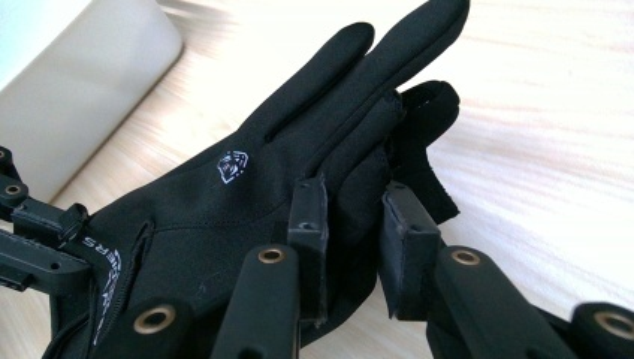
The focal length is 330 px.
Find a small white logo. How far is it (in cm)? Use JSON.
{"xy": [232, 163], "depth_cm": 12.1}
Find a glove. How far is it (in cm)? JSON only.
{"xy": [166, 243], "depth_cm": 11.7}
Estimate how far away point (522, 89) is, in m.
0.210
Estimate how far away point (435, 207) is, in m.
0.111
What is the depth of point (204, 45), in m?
0.357
